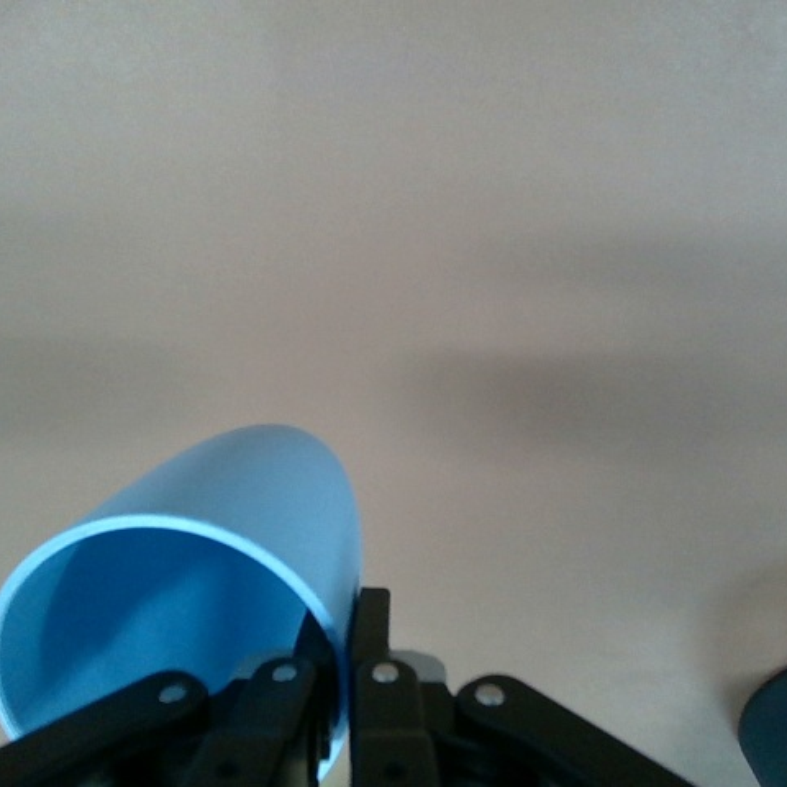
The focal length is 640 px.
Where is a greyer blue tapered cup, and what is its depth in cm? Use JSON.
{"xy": [197, 573], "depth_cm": 21.2}
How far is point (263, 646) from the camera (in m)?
0.200
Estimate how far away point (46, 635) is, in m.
0.151
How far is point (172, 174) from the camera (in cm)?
38.5
